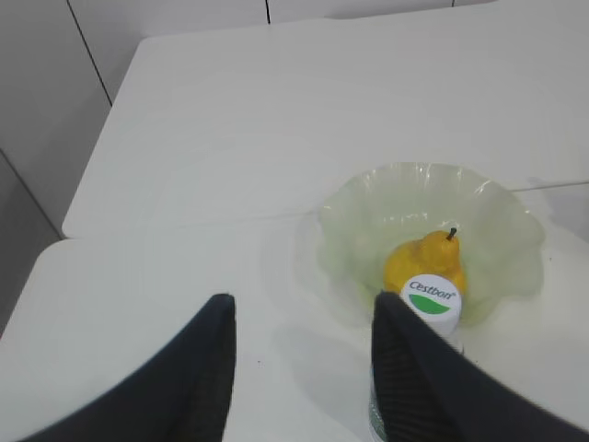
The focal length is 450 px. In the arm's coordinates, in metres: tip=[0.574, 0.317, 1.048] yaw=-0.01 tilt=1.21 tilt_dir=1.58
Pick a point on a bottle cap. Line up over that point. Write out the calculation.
Bottle cap: at (433, 300)
Spot straight below the gripper: below the picture
Error right in the picture ≈ 0.068 m
Error up in the picture ≈ 0.083 m
Picture right, in the arm's axes = (cos(yaw), sin(yaw)) = (cos(-0.01), sin(-0.01)) = (1.000, -0.010)
Picture up, in the arm's axes = (-sin(yaw), cos(yaw)) = (0.010, 1.000)
Move = error right × picture right + error up × picture up = 0.068 × (1.000, -0.010) + 0.083 × (0.010, 1.000) = (0.069, 0.082) m
New position = tip + move = (0.574, 0.317) + (0.069, 0.082) = (0.643, 0.399) m
Distance to move = √(0.069² + 0.082²) = 0.107 m
Lined up before moving (within 0.02 m)? 0.107 ≥ 0.02, so no
